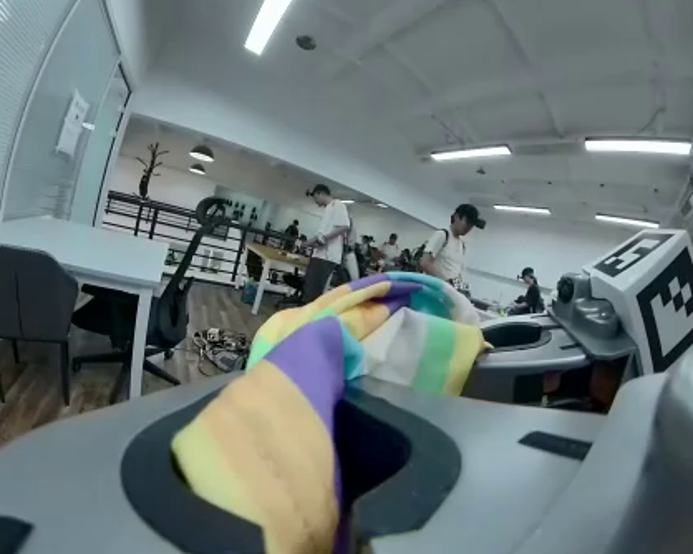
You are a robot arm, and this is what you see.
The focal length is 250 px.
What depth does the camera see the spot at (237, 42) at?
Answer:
2230 mm from the camera.
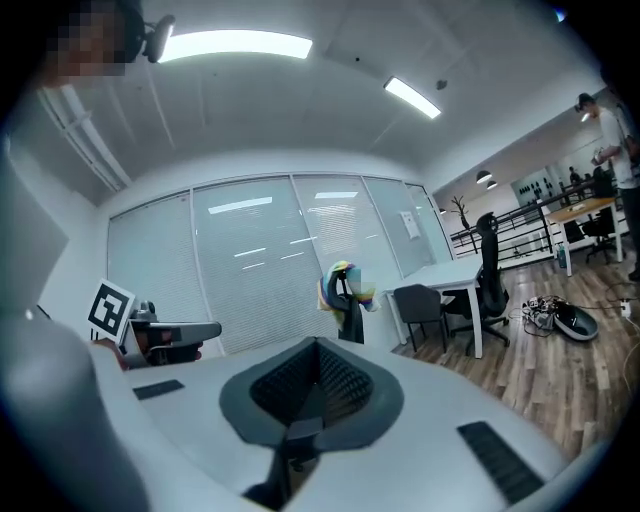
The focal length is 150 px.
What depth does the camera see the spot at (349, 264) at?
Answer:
585 mm from the camera.
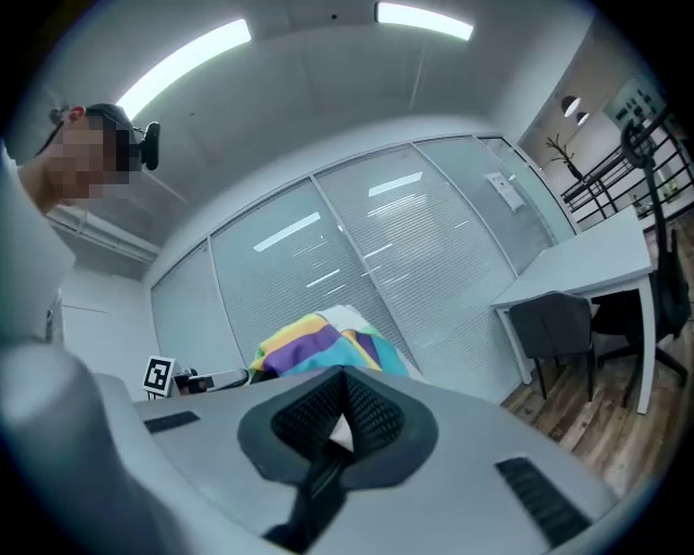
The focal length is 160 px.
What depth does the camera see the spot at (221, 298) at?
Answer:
1086 mm from the camera.
